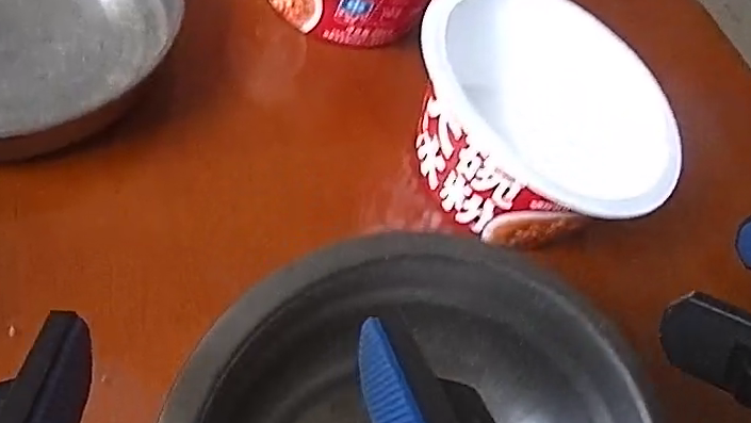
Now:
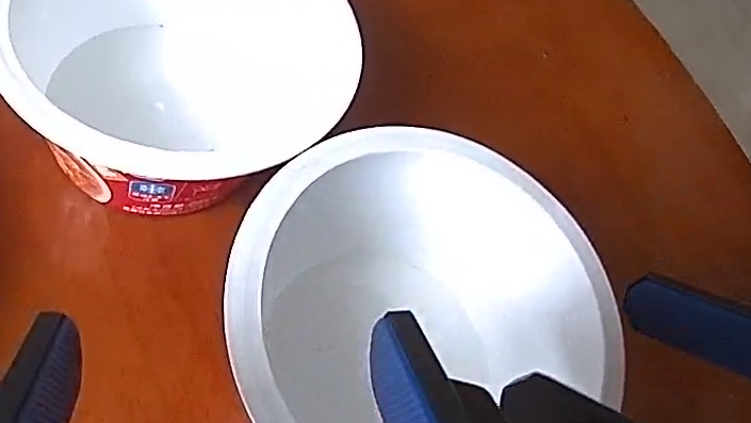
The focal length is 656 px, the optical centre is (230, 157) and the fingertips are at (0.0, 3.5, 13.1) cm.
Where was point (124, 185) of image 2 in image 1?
[335, 3]
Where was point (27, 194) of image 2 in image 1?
[237, 33]
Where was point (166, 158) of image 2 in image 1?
out of view
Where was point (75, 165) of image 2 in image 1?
out of view
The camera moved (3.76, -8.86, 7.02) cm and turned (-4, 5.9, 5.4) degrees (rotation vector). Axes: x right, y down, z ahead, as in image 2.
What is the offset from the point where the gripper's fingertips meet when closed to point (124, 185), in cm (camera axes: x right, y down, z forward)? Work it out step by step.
Match in image 1: (335, 3)
Lens distortion: small
With the camera's turn undone = (335, 3) rotated by (4, -5.9, -5.4) degrees = (251, -51)
Disparity in y = -51 - 185 = -236 px
Pixels from centre = -51 - 157 = -208 px
Depth = (focal length * move down - pixels from centre * move ahead) / disparity = (656 * (-8.86) - (-208) * 7.02) / (-236) = (-5812.16 - (-1460.16)) / (-236) = -4352 / (-236) = 18.4 cm
Right of the camera = (x - centre x) * depth / focal length = (124 - 230) * 18.4 / 656 = -3.0 cm
Down from the camera = (y - centre y) * depth / focal length = (185 - 157) * 18.4 / 656 = 0.8 cm
From the fingertips = (right, down, depth) - fingertips = (-3.0, 0.8, 18.4) - (0.0, 3.5, 13.1) = (-3.0, -2.7, 5.3) cm
Between the fingers? no
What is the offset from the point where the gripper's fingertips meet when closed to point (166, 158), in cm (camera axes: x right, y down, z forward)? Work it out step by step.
Match in image 1: out of view, so can't triangulate
Depth: about 15.3 cm
Right of the camera = (x - centre x) * depth / focal length = (166 - 230) * 15.3 / 656 = -1.5 cm
Down from the camera = (y - centre y) * depth / focal length = (158 - 157) * 15.3 / 656 = 0.0 cm
From the fingertips = (right, down, depth) - fingertips = (-1.5, 0.0, 15.3) - (0.0, 3.5, 13.1) = (-1.5, -3.5, 2.2) cm
Between the fingers? no
